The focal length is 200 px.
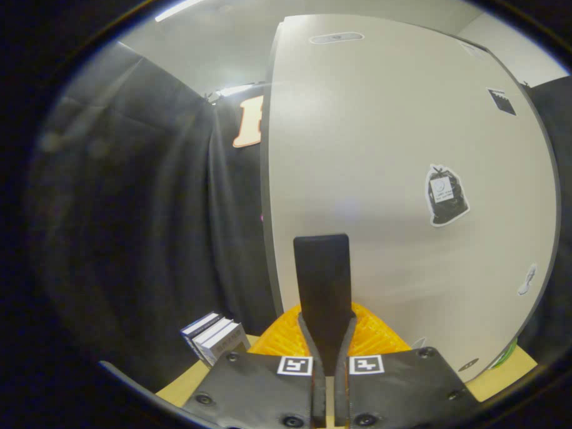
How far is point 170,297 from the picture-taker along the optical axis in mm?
614

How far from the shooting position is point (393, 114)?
0.137 meters

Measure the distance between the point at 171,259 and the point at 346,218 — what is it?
0.734 meters

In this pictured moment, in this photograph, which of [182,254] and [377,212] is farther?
[182,254]

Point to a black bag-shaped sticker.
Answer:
(446, 195)

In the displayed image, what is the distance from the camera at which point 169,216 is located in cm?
69.2

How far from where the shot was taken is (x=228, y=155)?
84.1 cm

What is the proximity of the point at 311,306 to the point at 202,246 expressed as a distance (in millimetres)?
751

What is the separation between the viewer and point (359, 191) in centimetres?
14.8

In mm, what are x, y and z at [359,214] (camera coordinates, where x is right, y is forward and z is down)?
(56, 149, 0)

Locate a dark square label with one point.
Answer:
[502,102]

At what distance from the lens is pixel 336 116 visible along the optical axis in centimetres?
15.2

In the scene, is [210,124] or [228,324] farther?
[210,124]

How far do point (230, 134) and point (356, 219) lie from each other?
88.2cm

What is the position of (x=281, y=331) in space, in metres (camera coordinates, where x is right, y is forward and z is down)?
(-0.006, 0.100, 0.076)

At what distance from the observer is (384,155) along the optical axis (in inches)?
5.58

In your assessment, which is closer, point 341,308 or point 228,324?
point 341,308

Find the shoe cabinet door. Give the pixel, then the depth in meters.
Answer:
[375, 148], 0.144 meters

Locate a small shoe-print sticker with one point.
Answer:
(527, 279)

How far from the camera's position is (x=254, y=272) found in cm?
75.9

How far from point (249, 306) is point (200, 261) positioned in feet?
0.913
